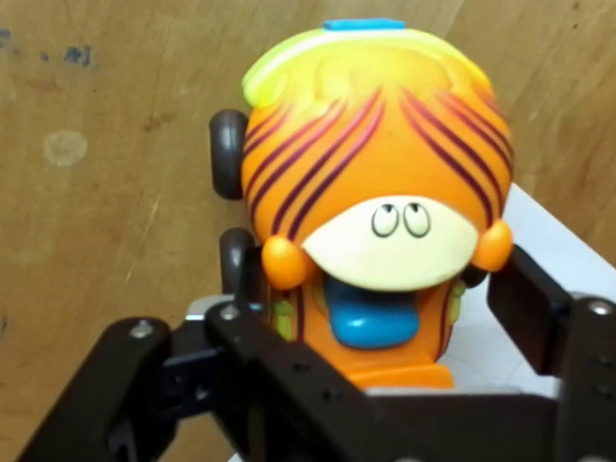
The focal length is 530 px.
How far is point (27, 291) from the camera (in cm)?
23.3
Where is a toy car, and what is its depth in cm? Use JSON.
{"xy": [364, 162], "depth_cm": 13.0}
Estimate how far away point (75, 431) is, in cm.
8.6
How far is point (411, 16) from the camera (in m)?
0.200
